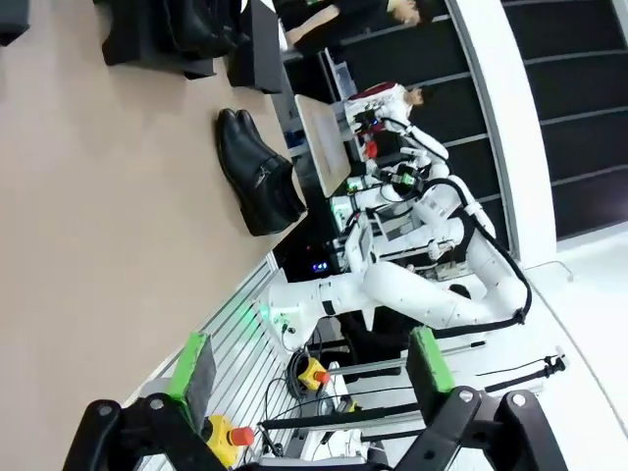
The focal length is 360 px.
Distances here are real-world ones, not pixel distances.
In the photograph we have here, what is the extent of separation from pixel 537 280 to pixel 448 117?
2296 millimetres

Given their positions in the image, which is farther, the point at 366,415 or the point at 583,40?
the point at 583,40

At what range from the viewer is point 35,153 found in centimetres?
27.7

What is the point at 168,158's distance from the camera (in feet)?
1.660

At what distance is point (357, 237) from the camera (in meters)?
2.335

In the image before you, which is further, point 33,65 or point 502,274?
point 502,274

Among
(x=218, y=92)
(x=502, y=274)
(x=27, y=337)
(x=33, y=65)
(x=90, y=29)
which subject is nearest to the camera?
(x=27, y=337)

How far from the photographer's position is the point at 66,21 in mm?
315

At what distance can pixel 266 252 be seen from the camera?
2.510ft

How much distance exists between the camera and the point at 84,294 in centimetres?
31.3

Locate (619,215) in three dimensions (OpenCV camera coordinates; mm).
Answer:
(4136, -345, 3514)

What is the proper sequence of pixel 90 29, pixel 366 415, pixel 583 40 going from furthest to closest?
pixel 583 40 > pixel 366 415 > pixel 90 29

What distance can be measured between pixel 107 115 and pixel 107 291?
228mm

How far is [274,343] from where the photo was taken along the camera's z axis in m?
0.970

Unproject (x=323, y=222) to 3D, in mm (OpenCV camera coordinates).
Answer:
(56, -106, 2024)

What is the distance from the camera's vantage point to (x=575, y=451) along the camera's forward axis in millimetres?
1499

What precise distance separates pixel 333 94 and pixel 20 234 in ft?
14.828

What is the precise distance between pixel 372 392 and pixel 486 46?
3.970 meters

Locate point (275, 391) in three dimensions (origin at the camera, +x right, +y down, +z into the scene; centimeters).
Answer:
(-10.5, 41.3, 91.8)

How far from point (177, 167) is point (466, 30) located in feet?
14.234

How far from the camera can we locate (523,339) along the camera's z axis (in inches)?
111.16

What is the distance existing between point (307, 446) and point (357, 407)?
35.8cm

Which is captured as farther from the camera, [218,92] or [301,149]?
[301,149]
